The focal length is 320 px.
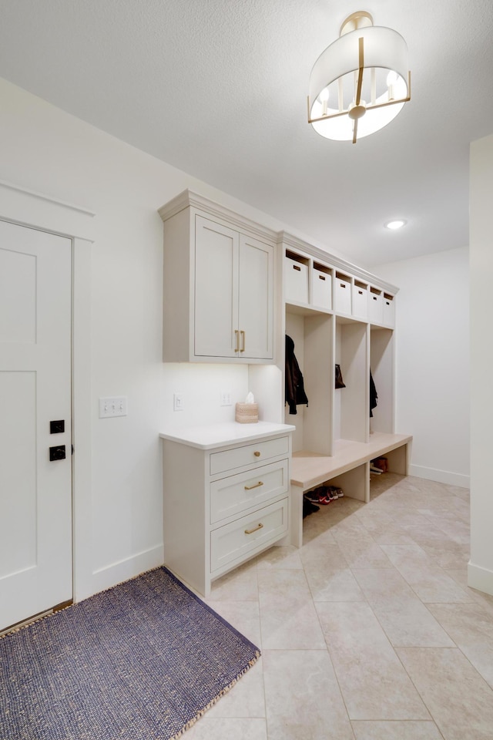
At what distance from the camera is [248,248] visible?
2.38m

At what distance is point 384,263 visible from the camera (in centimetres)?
438

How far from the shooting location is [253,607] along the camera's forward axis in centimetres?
180

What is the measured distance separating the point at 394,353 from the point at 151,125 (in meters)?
3.64

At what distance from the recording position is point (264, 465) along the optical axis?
7.27 feet

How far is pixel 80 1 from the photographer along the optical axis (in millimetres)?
1272

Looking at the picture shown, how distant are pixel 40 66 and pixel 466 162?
2583mm

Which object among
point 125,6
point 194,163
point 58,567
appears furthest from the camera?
point 194,163

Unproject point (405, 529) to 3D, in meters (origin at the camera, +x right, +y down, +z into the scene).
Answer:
(1.34, 1.34, 2.72)

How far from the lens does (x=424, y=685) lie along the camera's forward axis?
135 cm

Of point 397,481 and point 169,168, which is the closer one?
point 169,168

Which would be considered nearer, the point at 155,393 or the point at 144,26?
the point at 144,26

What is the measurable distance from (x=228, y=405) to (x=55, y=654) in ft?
5.60

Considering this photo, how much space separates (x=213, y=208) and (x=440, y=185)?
1795mm

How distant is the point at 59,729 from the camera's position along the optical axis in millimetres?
1175

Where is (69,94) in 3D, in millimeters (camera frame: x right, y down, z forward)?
(-930, -1449, 1701)

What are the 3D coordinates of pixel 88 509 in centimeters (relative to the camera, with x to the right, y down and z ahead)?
(-91, 80, 186)

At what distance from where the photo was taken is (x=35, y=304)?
5.54 feet

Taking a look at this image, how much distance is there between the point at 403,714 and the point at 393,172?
9.79 ft

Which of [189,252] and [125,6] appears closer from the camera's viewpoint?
[125,6]

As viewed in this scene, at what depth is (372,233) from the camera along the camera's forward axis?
134 inches

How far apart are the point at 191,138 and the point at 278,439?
2.06m

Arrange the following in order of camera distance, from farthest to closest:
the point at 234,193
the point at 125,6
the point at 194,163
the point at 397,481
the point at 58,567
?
the point at 397,481, the point at 234,193, the point at 194,163, the point at 58,567, the point at 125,6
